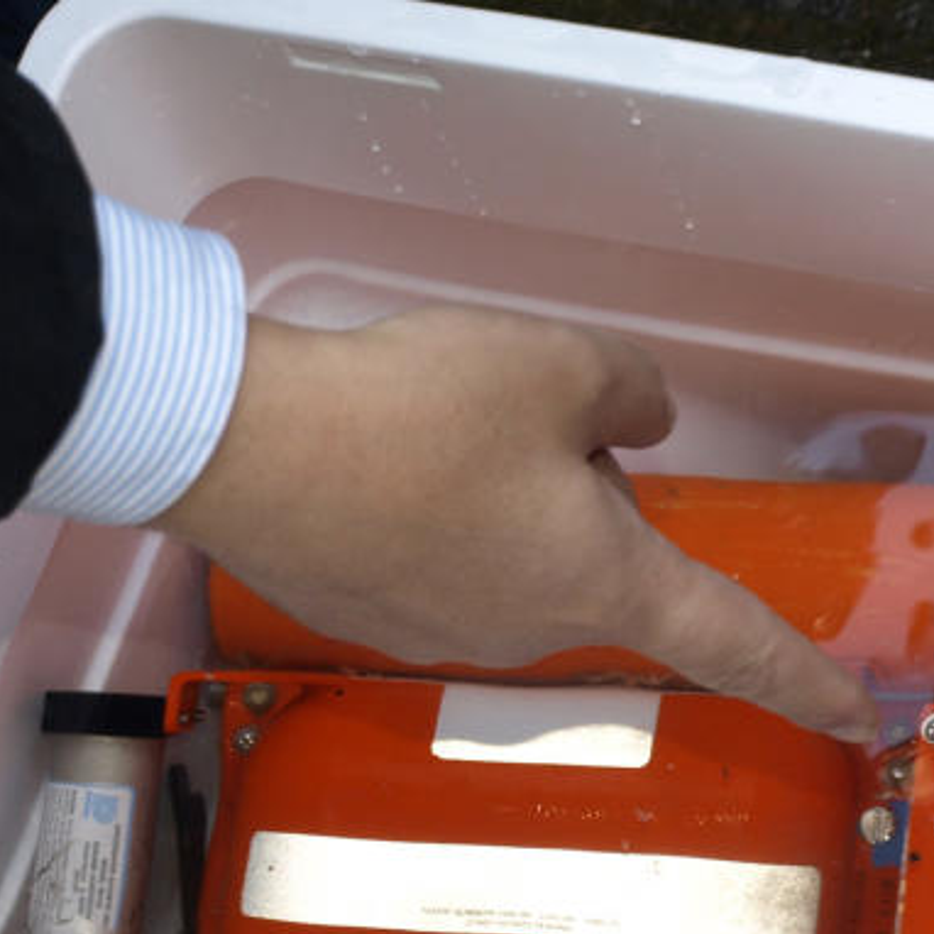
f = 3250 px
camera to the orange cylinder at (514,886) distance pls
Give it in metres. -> About 0.888 metres from the camera.
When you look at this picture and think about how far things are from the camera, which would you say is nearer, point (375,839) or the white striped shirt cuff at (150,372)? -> The white striped shirt cuff at (150,372) is nearer the lens.
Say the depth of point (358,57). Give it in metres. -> Maybe 0.884 metres.
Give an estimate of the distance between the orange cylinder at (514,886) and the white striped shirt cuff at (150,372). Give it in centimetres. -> Roughly 21.4 centimetres.
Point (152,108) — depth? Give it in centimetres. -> I'd estimate 91.6 centimetres.
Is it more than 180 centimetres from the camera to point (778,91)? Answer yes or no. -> No
